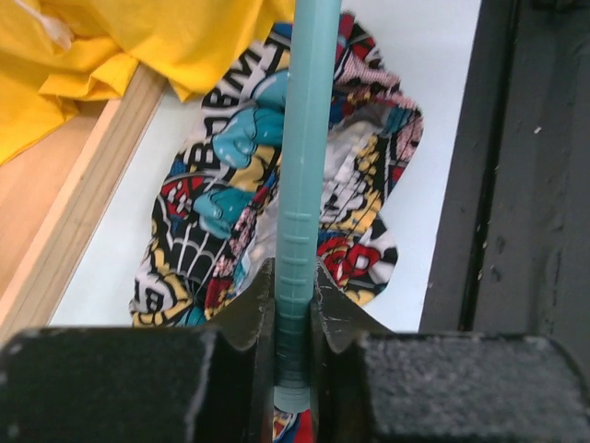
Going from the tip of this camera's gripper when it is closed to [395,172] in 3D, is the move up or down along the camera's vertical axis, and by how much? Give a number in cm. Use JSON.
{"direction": "up", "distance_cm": 6.3}

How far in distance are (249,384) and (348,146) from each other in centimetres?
32.1

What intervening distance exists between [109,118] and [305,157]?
364mm

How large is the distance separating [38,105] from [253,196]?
327 mm

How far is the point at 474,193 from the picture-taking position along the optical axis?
0.348 m

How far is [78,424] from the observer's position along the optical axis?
2.8 cm

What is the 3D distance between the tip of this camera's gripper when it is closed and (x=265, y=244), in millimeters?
180

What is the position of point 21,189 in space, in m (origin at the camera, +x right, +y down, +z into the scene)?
(-0.336, -0.038, 0.432)

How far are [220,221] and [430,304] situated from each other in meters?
0.207

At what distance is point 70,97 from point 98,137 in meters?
0.118

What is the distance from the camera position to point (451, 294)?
32.3 cm

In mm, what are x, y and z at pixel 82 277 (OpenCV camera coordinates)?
(-232, 61, 385)

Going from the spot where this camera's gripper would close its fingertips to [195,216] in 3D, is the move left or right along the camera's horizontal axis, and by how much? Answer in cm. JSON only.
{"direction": "left", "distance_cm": 9.6}

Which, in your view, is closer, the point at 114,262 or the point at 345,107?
the point at 345,107

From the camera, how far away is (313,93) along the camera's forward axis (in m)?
0.090

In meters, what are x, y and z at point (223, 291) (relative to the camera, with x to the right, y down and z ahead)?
(-0.060, 0.057, 0.292)

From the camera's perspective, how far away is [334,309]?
89 mm

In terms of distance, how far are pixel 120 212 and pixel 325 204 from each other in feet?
0.778

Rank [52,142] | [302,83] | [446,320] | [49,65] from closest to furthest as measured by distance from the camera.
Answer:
[302,83] → [446,320] → [49,65] → [52,142]

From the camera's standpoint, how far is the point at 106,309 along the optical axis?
368 millimetres

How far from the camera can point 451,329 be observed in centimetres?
31.5

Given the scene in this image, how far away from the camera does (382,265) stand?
0.314 metres

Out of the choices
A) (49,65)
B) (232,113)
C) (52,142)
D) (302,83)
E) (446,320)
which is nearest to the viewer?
(302,83)

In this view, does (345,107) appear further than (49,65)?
No

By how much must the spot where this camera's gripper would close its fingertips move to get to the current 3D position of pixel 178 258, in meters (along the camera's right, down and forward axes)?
(-0.104, 0.016, 0.170)

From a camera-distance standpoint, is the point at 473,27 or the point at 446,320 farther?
the point at 473,27

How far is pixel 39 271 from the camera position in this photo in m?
0.347
